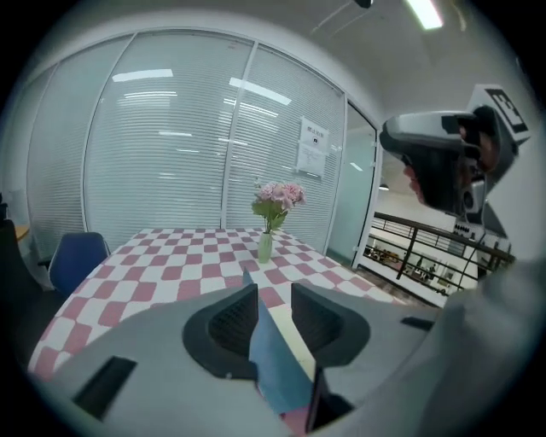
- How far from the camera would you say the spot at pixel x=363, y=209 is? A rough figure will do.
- 69 inches
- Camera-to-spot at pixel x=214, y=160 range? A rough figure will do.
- 29 inches
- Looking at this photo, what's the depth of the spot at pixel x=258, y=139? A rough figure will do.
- 32 inches
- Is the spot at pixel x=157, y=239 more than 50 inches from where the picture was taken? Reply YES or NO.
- NO
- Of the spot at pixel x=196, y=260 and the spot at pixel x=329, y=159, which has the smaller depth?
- the spot at pixel x=196, y=260
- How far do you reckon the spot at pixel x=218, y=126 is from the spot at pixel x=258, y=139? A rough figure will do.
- 11 inches
